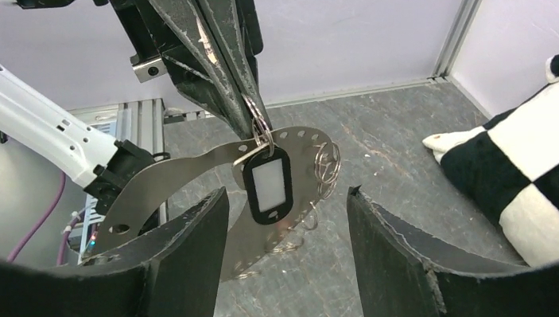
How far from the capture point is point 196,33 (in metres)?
0.153

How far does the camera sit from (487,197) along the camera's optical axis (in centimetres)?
51.7

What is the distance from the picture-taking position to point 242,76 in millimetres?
155

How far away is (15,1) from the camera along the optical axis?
0.269m

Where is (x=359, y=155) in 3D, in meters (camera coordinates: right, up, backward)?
(0.159, 0.006, -0.672)

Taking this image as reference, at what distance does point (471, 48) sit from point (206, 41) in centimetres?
85.3

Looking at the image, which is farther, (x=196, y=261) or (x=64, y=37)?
(x=64, y=37)

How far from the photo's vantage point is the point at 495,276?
0.134ft

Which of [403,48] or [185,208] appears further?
[403,48]

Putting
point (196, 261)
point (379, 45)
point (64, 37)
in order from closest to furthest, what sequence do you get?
point (196, 261) < point (64, 37) < point (379, 45)

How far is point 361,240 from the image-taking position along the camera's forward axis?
0.386 ft

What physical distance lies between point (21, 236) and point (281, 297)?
0.414 m

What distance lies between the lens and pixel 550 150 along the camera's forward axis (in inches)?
17.46

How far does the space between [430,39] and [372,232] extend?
34.48 inches

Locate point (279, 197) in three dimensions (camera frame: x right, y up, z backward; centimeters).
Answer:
(0.0, -1.8, -15.7)

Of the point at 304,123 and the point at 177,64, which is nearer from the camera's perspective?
the point at 177,64

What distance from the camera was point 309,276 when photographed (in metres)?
0.507

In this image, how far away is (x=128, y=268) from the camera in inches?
2.56

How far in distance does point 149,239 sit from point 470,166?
1.863ft

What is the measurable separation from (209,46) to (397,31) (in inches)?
29.81

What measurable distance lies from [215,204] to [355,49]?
2.513 ft

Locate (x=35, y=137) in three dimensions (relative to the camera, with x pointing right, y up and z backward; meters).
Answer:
(-0.287, 0.025, -0.412)

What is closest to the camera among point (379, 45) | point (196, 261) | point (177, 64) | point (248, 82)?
point (196, 261)
